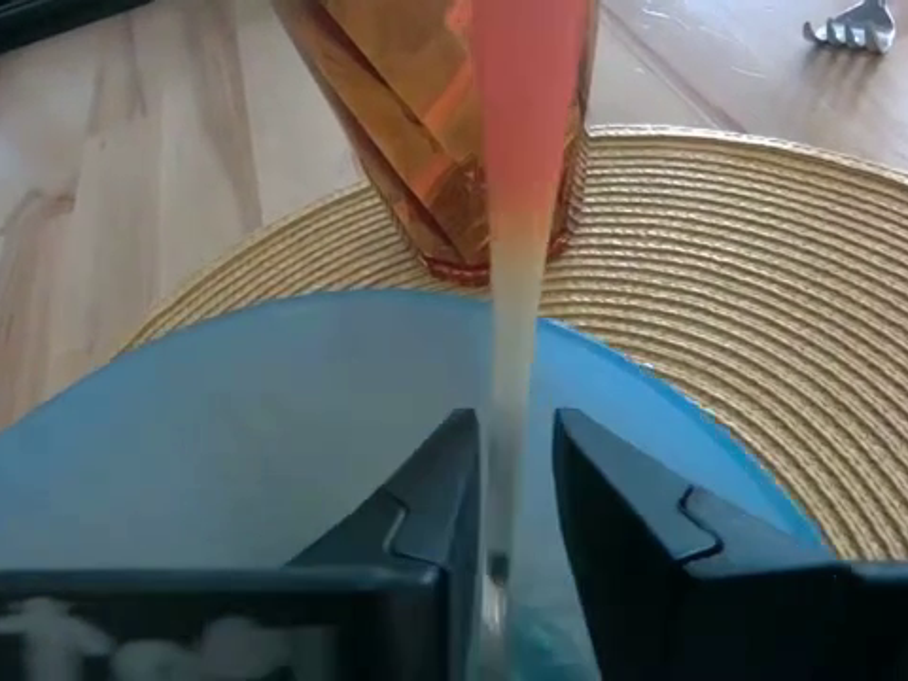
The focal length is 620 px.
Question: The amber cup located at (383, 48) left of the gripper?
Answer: yes

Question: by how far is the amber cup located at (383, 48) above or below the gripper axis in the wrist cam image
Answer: 6.7 centimeters up

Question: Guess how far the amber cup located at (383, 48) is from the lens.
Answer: 13.3 centimeters

